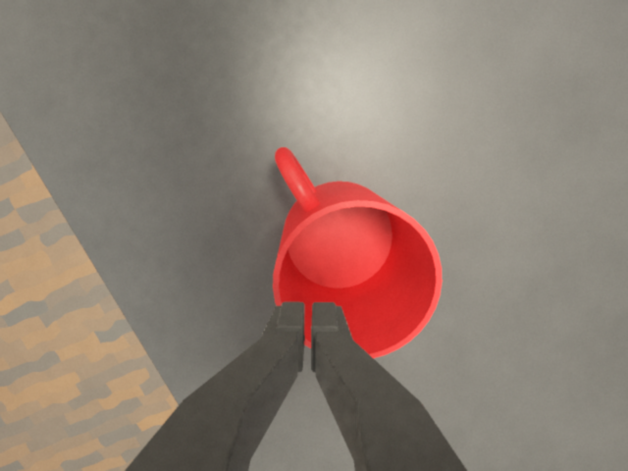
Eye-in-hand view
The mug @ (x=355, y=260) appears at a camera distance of 296 millimeters.
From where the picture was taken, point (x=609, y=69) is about 272 millimeters away.
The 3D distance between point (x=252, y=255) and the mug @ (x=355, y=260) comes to 82 millimeters.
